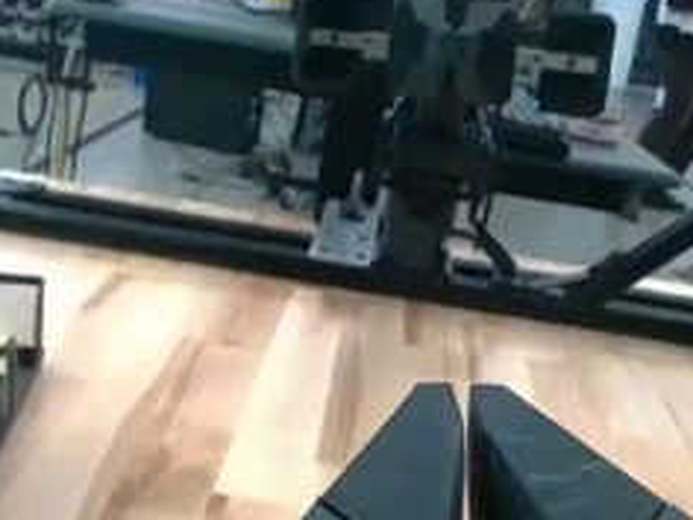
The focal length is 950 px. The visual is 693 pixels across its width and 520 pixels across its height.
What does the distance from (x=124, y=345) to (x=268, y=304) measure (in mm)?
111

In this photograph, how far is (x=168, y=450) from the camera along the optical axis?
0.456 metres

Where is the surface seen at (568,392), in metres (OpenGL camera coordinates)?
(0.132, -0.078, -0.561)

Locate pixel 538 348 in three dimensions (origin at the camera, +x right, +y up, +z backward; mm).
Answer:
(126, -57, -617)

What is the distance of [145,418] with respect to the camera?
1.576ft

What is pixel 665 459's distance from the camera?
506 millimetres

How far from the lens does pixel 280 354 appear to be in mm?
563

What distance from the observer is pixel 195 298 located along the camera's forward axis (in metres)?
0.615

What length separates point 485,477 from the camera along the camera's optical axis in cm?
8.8

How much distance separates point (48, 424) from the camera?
1.520 ft

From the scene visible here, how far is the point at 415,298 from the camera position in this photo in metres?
0.665

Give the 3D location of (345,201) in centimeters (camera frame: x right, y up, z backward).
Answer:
(0.0, 4.5, -73.1)

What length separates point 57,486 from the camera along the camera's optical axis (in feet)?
1.380
